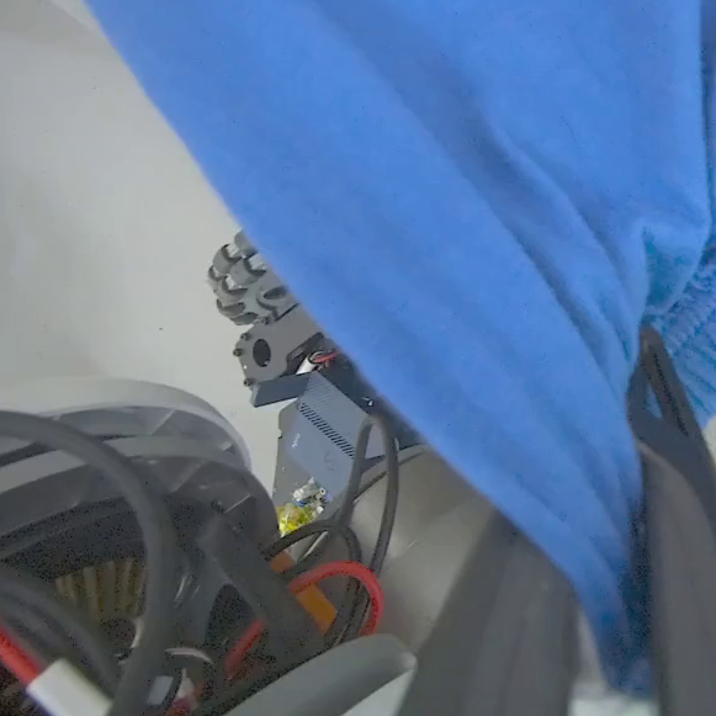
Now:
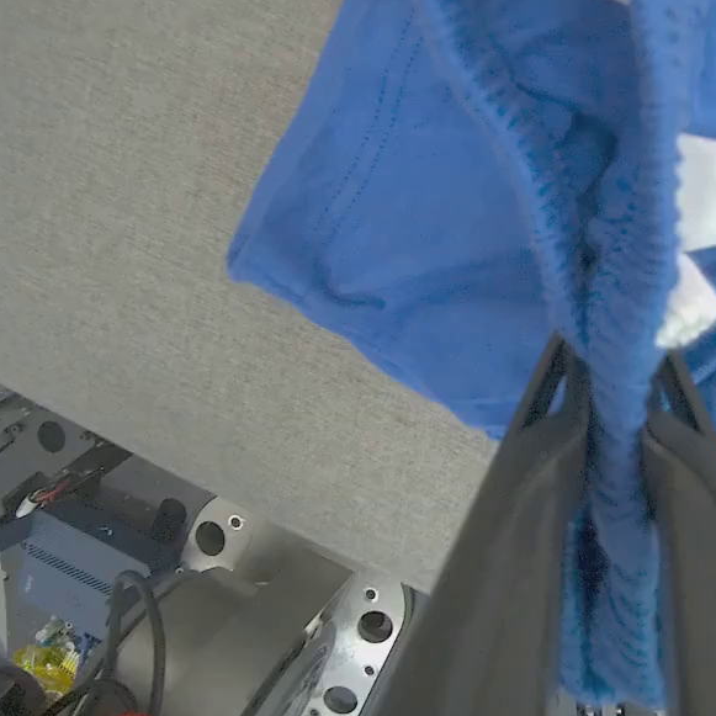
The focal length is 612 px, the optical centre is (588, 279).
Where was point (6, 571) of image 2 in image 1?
[281, 429]
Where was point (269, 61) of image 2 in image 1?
out of view
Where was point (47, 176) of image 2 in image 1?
out of view
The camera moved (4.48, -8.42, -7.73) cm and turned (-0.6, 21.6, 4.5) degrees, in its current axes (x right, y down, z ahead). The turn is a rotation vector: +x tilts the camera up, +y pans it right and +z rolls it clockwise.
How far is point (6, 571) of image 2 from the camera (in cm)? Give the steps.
Match in image 1: (281, 429)
Lens distortion: too large to triangulate
Estimated depth ~ 47.4 cm
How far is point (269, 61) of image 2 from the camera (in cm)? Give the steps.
Match in image 1: out of view, so can't triangulate
Estimated depth ~ 19.1 cm
